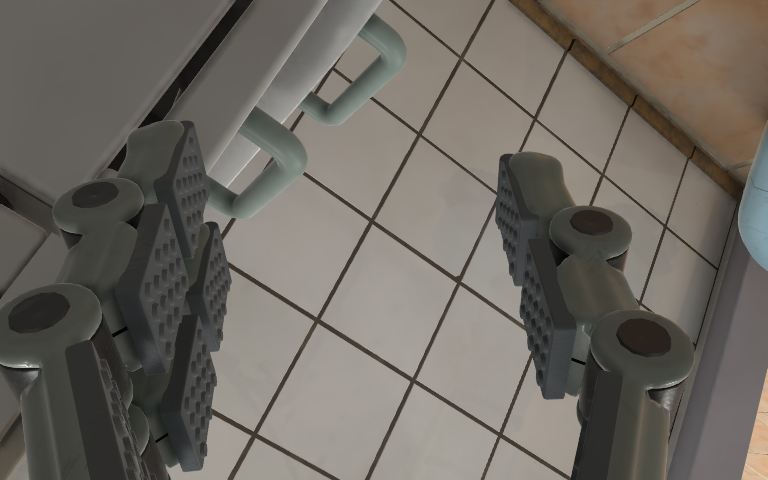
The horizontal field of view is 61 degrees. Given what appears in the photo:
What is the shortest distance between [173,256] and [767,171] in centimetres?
93.9

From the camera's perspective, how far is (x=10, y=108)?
18.7cm

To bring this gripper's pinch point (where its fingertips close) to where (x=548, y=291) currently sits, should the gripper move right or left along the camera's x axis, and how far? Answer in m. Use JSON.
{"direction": "right", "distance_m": 0.033}

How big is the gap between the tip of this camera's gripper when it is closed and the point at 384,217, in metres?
0.789

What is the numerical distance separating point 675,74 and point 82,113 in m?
1.138

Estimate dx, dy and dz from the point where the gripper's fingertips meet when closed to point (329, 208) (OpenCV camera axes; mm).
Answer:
(-69, -38, 754)

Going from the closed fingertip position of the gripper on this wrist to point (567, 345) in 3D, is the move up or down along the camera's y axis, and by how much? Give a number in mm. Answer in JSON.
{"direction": "down", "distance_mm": 23}

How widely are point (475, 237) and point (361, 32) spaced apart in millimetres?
649

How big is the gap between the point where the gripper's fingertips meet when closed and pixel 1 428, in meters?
0.113

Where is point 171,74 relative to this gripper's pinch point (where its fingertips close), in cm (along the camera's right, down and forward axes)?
(-6.2, -4.8, 6.4)

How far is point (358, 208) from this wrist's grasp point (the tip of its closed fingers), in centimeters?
77.5

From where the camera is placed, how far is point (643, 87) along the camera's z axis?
1.191 meters

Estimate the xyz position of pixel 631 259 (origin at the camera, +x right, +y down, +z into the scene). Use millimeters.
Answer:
(429, 34, 1130)

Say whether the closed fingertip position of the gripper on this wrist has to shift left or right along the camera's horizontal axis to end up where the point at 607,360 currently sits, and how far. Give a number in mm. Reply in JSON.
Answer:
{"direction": "right", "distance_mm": 39}

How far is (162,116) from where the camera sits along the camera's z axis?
41.1cm

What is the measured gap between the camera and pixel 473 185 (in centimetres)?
101.3

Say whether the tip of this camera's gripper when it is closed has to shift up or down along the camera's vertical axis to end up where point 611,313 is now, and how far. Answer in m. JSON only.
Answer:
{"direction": "down", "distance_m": 0.017}

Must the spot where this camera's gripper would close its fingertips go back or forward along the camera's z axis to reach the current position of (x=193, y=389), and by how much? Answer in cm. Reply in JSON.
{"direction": "back", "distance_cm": 2.9}

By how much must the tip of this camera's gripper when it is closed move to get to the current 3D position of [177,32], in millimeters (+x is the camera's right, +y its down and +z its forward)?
(-61, -62, 67)

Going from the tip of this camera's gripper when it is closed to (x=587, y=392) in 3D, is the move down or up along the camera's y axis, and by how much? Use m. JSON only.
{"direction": "down", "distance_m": 0.030}
